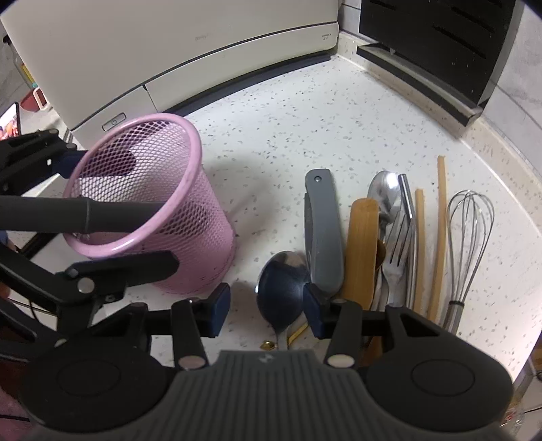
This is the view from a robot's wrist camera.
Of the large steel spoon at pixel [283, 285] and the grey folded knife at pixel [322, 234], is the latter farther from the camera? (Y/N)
Y
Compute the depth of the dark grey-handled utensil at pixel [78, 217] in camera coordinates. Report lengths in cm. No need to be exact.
~9 cm
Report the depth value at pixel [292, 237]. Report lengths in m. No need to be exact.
~0.19 m
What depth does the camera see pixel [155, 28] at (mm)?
~167 mm
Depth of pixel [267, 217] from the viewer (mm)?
~198 mm
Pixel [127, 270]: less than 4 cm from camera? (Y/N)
N
